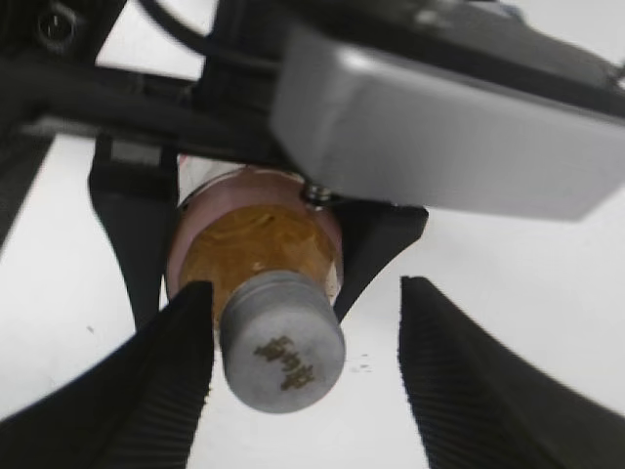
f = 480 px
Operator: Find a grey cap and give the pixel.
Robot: (284,342)
